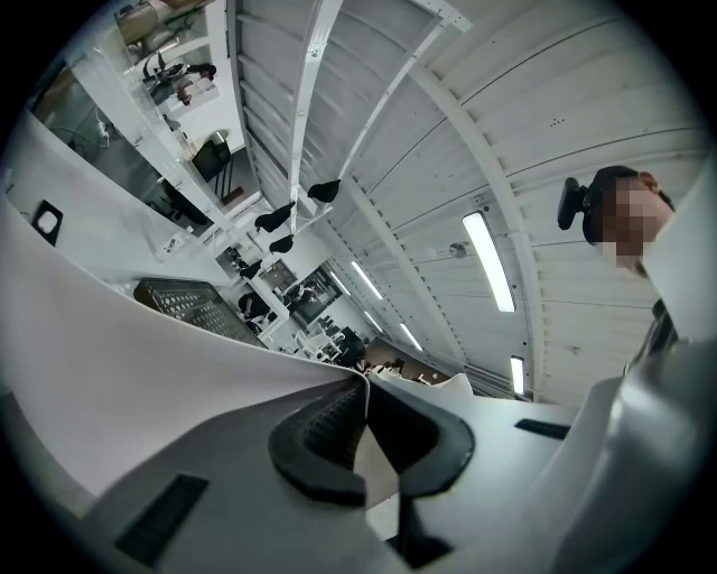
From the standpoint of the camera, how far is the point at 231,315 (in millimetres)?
892

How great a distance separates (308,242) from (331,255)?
0.609 meters

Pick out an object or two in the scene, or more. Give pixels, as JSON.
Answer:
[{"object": "tablecloth", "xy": [136, 353]}]

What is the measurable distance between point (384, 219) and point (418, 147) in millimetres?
1213

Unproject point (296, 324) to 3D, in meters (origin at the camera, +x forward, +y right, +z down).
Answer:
(4.087, -1.639, 0.925)

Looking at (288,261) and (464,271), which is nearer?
(464,271)

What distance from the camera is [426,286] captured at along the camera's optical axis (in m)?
2.767

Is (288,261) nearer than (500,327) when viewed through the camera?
No

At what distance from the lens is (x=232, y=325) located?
0.825 m

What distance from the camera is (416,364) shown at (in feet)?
11.742

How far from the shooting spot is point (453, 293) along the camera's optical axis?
243.3cm

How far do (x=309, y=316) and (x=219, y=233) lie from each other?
2798 mm

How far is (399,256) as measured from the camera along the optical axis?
2.658m

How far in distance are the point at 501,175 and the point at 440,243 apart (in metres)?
1.198

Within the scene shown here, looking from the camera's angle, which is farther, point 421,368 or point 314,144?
point 421,368

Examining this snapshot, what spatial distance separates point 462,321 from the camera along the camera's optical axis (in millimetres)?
2544

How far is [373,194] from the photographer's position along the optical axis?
2.325 meters

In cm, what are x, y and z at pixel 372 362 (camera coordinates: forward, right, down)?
(378.2, 27.5, 175.7)
